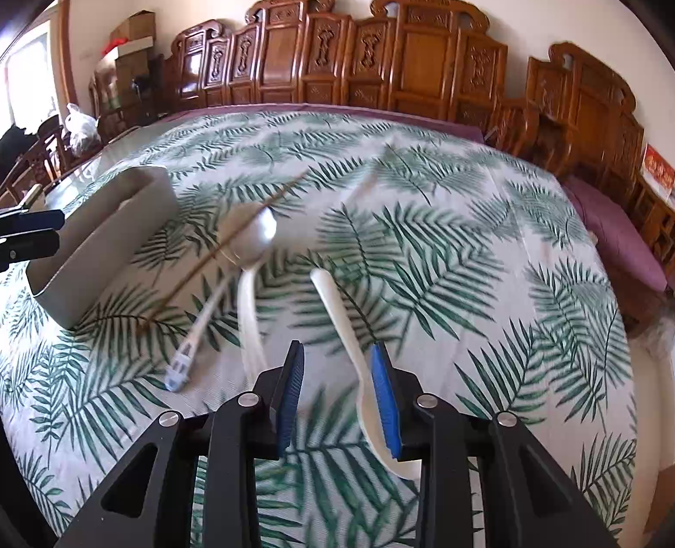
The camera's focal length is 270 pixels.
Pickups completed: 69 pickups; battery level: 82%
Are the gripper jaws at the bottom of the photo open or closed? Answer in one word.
Open
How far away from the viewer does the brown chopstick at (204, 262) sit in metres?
0.215 metres.
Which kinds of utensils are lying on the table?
Spoons and a chopstick
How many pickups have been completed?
69 pickups have been completed.
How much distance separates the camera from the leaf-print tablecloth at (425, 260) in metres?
0.218 metres.
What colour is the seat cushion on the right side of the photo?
Purple
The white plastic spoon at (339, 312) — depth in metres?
0.172 metres.
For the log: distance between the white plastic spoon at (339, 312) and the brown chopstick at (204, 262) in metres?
0.131 metres.
